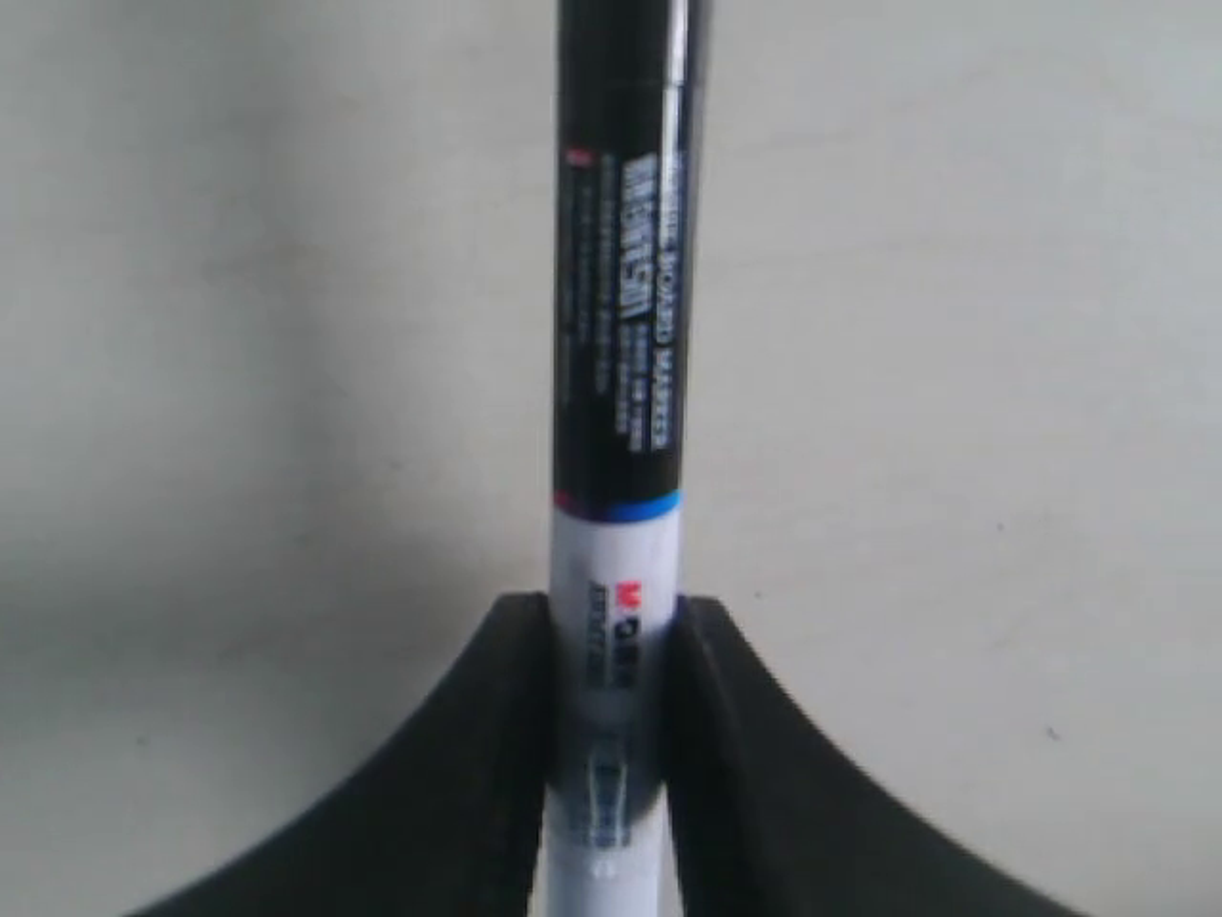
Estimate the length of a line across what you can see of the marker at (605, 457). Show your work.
Real size ≈ 1.3 cm
Edge pixels: (552, 457), (680, 459)
Apparent size = √((680 − 552)² + (459 − 457)²) = 128 px
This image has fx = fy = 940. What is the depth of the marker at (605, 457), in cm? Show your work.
Depth = focal length × real size / apparent size = 940 × 1.3 / 128 = 9.5 cm
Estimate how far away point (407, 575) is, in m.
0.135
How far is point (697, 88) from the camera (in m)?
0.088
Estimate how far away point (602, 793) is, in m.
0.105
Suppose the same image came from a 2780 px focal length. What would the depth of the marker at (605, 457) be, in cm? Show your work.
Depth = focal length × real size / apparent size = 2780 × 1.3 / 128 = 28.2 cm
